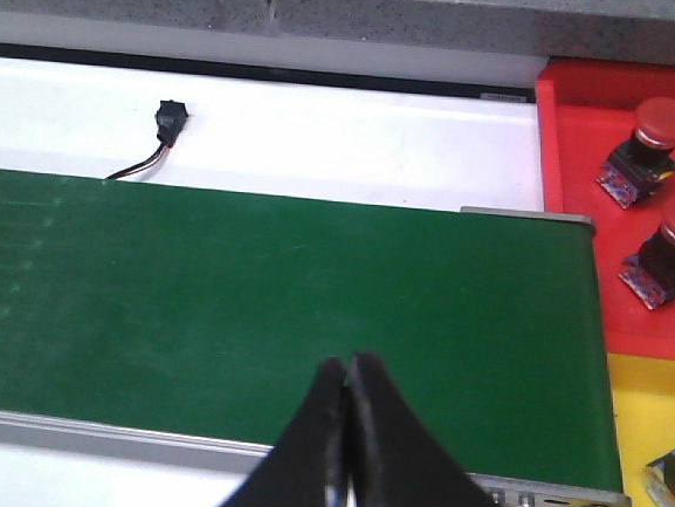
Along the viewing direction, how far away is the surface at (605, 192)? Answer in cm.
Roughly 42.8 cm from the viewpoint.

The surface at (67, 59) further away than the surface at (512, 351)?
yes

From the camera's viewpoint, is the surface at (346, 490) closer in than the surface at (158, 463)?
yes

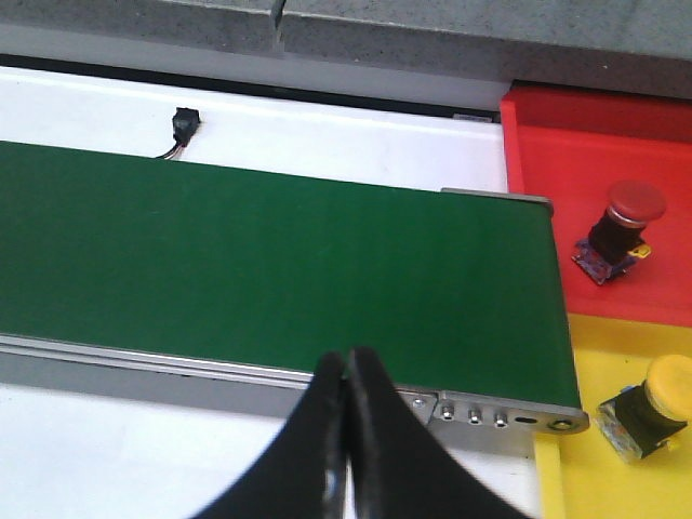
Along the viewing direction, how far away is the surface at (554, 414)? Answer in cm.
Roughly 28.1 cm from the viewpoint.

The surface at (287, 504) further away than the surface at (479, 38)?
no

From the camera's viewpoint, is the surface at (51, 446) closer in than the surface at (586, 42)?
yes

